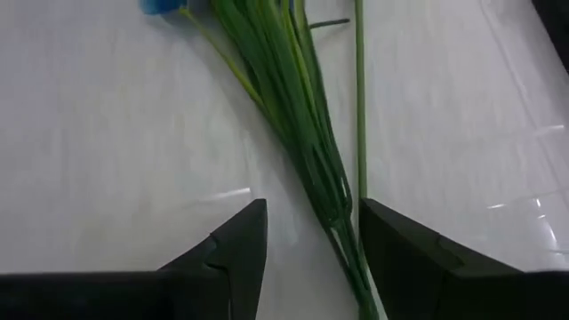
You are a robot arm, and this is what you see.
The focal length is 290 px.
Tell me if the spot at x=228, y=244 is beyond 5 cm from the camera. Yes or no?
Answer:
Yes
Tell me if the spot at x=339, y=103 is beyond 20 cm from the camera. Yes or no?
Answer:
No
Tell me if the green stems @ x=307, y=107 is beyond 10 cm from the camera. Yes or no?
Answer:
Yes
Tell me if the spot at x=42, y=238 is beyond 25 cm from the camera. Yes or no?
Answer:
No
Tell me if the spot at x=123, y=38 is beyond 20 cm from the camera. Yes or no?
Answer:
No
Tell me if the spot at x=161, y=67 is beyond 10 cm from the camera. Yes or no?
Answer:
Yes
